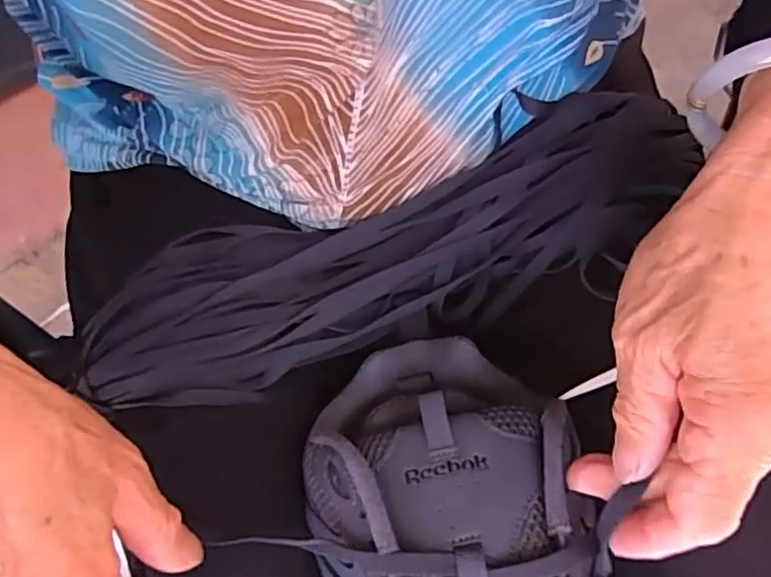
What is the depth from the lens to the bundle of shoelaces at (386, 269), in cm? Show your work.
Opposite edges: (78, 384), (702, 158)
Actual size parallel to the image plane ≈ 32.9 cm
Size in the image = √((702 − 78)² + (384 − 158)²) = 664 px
Focal length ≈ 640 px
Depth = focal length × actual size / size in the image = 640 × 32.9 / 664 = 31.7 cm
